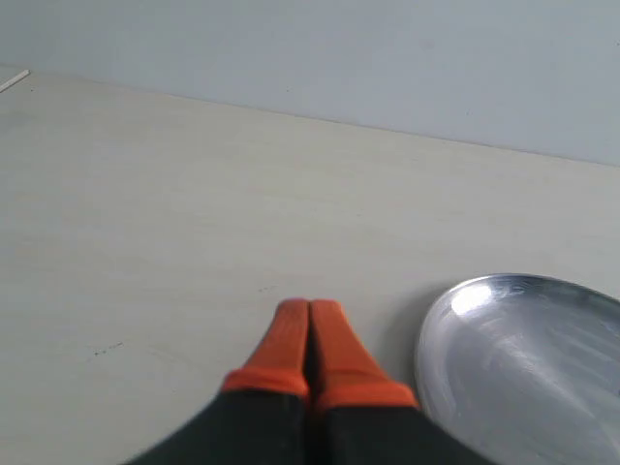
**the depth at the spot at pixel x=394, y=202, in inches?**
About 20.3 inches

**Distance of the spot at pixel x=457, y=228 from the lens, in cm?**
About 49.3 centimetres

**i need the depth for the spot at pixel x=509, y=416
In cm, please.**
About 31.3 centimetres

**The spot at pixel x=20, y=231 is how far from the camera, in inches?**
About 15.3 inches

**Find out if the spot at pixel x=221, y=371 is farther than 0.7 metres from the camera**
No

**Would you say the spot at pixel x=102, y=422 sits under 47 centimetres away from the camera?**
Yes

